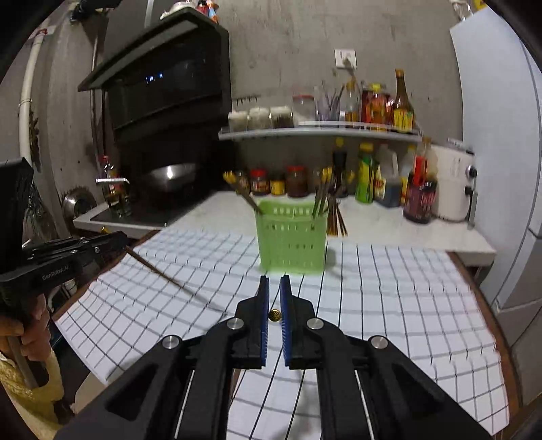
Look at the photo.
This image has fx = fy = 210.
- Guess how far pixel (300, 201) is from the lens. Answer in meters. Leave out the unit.
= 0.836
- For this image, determine the depth of pixel (185, 229). Answer in meters. Leave out the unit.
= 0.662
- Tell me the distance from the viewpoint to pixel (160, 200). Answer in meters. Leave out the unit.
= 0.822
- Which one is farther, camera-wise: pixel (190, 178) or pixel (386, 181)?
= pixel (190, 178)
- How far does pixel (438, 170) lie from the point of view of this shot? Answer in meters. Leave out the unit.
= 0.541
- Along the viewing direction, how far away is pixel (448, 248)? Answer in meters. Leave out the unit.
= 0.448
